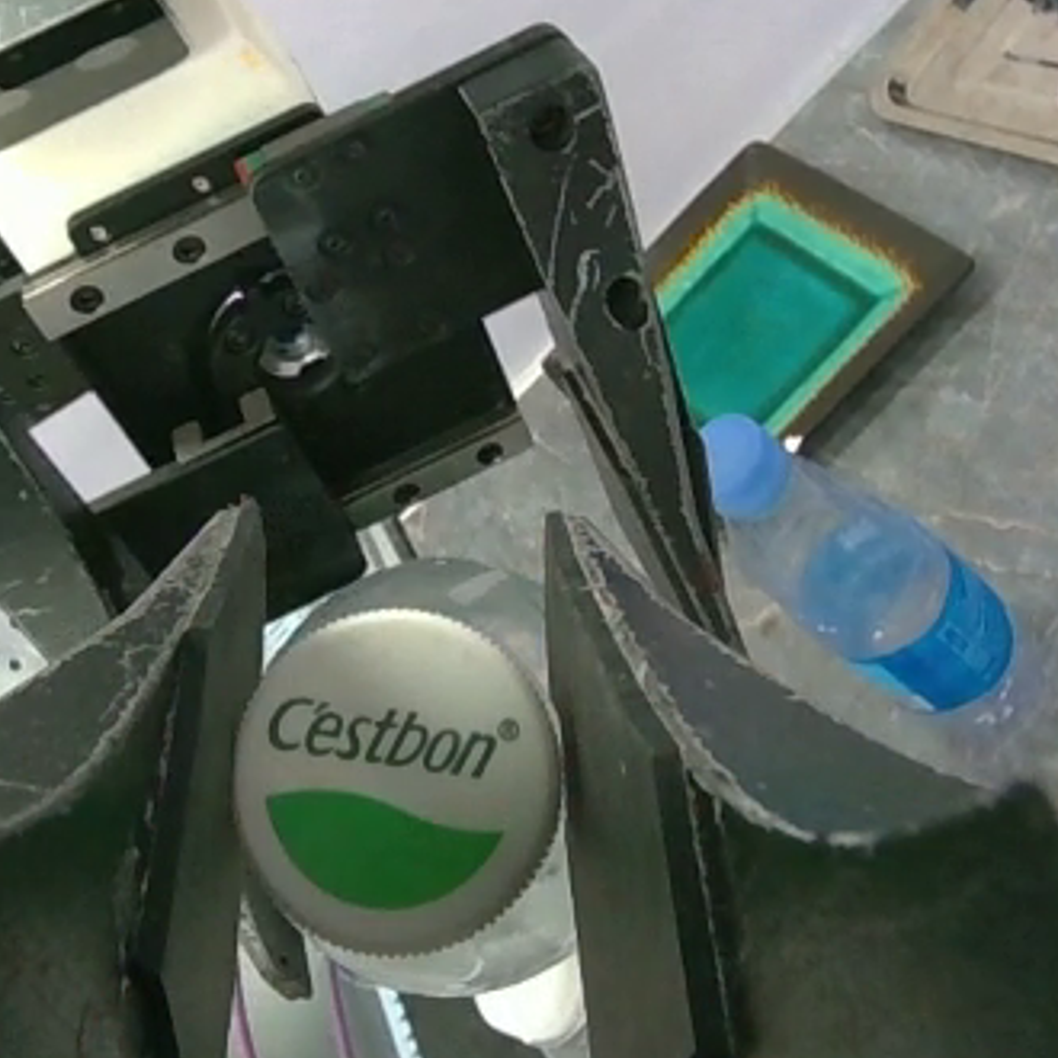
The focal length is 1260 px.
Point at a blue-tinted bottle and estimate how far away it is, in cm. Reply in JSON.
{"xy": [841, 562], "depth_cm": 46.0}
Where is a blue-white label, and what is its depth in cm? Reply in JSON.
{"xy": [957, 658], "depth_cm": 49.1}
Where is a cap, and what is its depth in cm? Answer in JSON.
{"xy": [402, 748], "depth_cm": 11.8}
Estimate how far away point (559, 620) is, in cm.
12.8
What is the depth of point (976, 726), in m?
0.551
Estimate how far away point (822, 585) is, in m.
0.466
